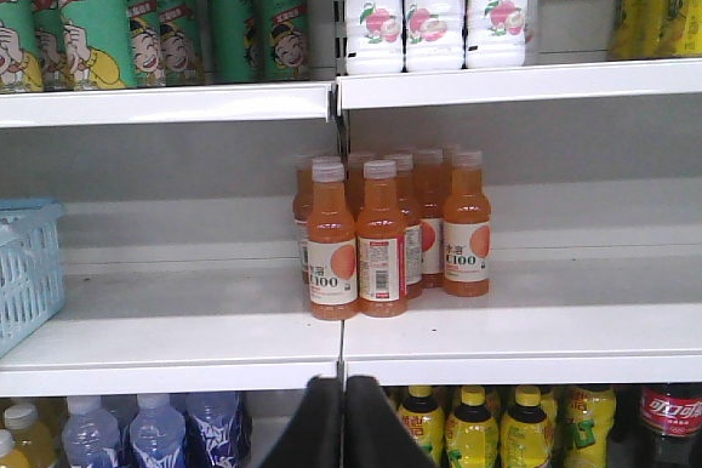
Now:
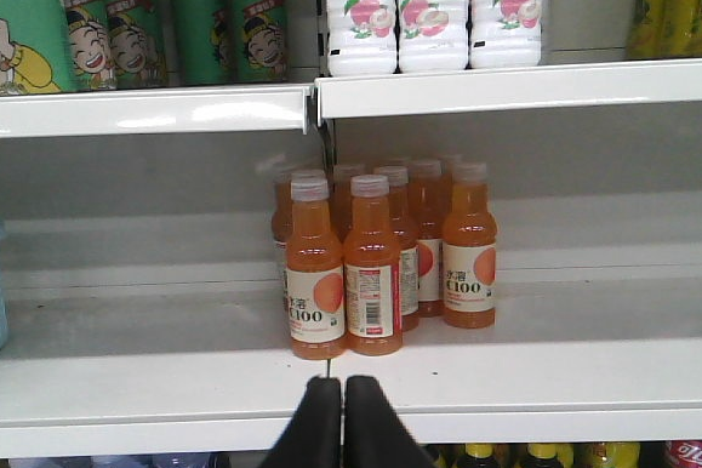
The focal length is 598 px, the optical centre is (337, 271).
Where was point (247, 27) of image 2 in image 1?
[275, 32]
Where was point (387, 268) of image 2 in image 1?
[394, 240]
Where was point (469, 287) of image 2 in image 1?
[466, 260]
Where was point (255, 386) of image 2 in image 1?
[281, 339]
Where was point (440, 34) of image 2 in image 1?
[440, 40]
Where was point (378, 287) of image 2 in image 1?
[386, 257]
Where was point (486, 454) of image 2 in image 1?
[479, 402]
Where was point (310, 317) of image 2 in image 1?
[328, 282]
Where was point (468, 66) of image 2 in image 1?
[464, 66]
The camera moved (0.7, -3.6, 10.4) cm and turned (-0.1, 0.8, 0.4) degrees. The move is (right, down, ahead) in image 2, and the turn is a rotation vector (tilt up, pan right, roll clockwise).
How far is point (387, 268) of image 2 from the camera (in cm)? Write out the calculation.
Same point in image 1: (394, 240)
Lens distortion: small
Without the rotation = (394, 240) rotated by (0.1, -0.8, -0.4) degrees = (385, 239)
Shift in y = 239 - 268 = -29 px
Pixels from centre = 239 - 271 = -32 px
Depth = (focal length * move down - pixels from centre * move ahead) / shift = (598 * (-3.6) - (-32) * 10.4) / (-29) = (-2152.8 - (-332.8)) / (-29) = -1820 / (-29) = 62.8 cm
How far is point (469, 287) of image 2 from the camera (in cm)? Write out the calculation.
Same point in image 1: (466, 260)
Lens distortion: small
Without the rotation = (466, 260) rotated by (0.1, -0.8, -0.4) degrees = (457, 258)
Shift in y = 258 - 287 = -29 px
Pixels from centre = 258 - 271 = -13 px
Depth = (focal length * move down - pixels from centre * move ahead) / shift = (598 * (-3.6) - (-13) * 10.4) / (-29) = (-2152.8 - (-135.2)) / (-29) = -2017.6 / (-29) = 69.6 cm
